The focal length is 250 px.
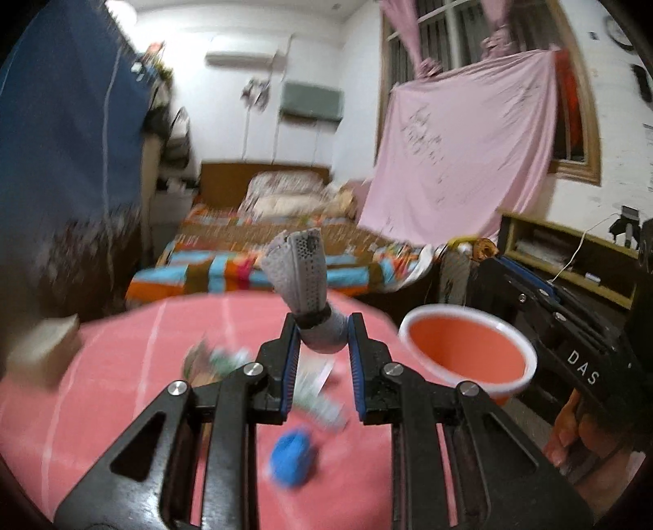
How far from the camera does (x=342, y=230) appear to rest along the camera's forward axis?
168.2 centimetres

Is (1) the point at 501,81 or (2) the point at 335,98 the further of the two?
(2) the point at 335,98

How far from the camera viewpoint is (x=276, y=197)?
2.03 meters

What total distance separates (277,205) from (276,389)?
2013 mm

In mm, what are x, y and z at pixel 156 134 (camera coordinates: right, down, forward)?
(-1266, -962, 1430)

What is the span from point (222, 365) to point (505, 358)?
1.598 ft

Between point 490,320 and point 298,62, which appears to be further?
point 298,62

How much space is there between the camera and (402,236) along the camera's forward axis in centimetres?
161.2

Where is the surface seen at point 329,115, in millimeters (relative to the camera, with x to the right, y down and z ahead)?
(79, -1564, 2405)

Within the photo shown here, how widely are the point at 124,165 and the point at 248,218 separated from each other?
3.602ft

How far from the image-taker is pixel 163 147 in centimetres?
188.6

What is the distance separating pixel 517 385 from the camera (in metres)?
0.23

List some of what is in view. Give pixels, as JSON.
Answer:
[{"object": "pink checked tabletop", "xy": [122, 408]}, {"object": "crumpled grey mesh wrapper", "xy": [301, 281]}]

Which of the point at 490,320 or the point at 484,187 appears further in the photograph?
the point at 484,187

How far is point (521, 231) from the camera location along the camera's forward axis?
63.6cm

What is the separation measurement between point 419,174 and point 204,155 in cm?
199.6

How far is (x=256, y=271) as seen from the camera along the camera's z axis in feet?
2.31

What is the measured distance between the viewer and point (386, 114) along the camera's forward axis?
1730mm
